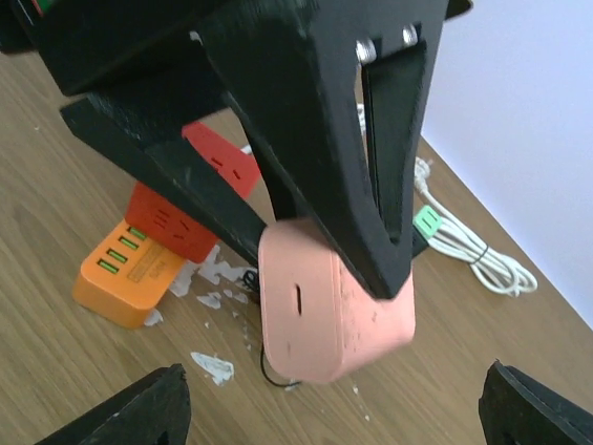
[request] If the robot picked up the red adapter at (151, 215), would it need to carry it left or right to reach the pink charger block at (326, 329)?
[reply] right
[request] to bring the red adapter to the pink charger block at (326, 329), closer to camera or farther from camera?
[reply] closer
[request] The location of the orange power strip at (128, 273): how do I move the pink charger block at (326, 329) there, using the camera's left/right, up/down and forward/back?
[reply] 12.6 cm left, 0.5 cm up and 15.2 cm forward
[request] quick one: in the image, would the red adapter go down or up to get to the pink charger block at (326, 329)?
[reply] down
